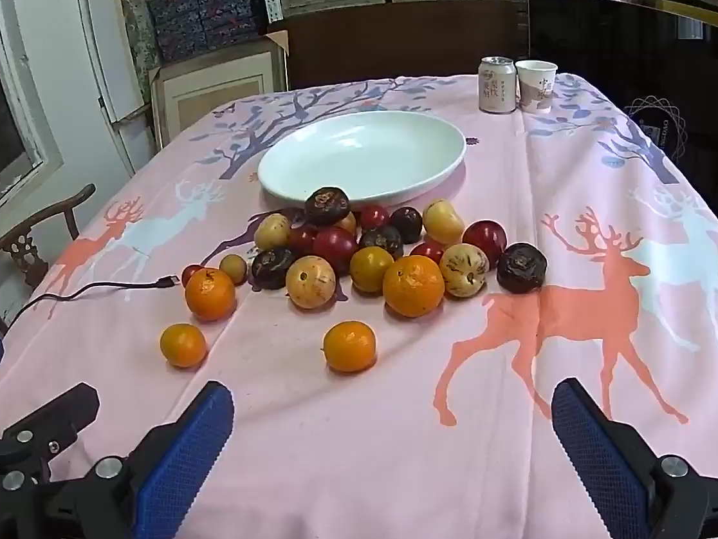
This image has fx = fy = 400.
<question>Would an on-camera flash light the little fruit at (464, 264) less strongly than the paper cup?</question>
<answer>no</answer>
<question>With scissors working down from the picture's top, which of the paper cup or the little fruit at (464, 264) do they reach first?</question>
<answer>the paper cup</answer>
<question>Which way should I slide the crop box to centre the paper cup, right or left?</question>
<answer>right</answer>
